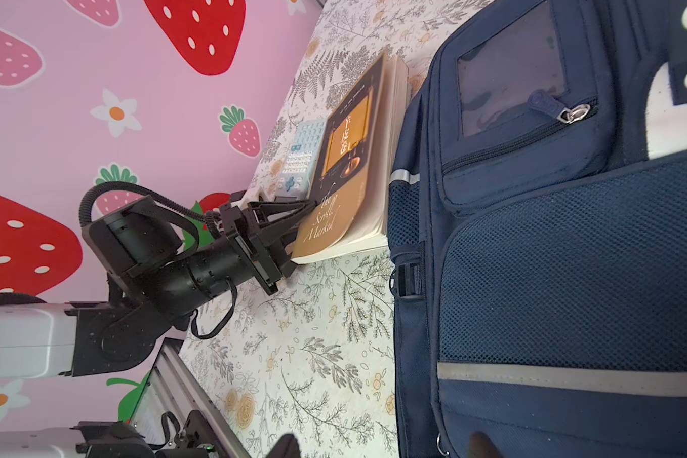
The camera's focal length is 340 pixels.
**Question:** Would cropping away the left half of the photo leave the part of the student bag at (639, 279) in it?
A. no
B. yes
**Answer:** B

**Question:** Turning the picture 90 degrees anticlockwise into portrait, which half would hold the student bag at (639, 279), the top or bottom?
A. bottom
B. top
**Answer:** B

